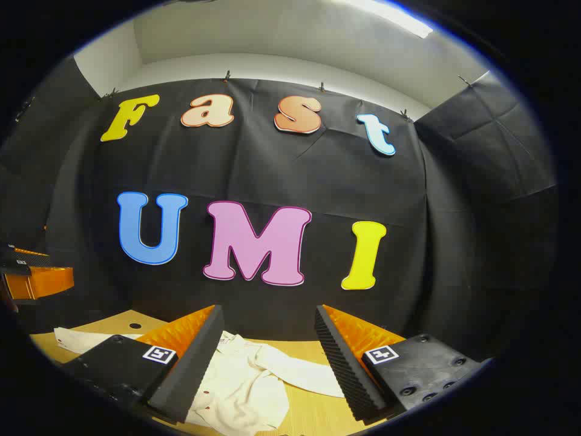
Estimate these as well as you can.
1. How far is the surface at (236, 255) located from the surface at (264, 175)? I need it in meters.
Around 0.333 m, point to point.
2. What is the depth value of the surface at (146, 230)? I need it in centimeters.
56.5 cm or so.
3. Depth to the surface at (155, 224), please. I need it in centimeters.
That's 57.6 cm.
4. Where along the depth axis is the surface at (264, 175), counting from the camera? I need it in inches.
26.6 in from the camera.
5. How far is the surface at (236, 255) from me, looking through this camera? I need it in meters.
0.631 m or so.
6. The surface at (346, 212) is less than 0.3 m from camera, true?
no
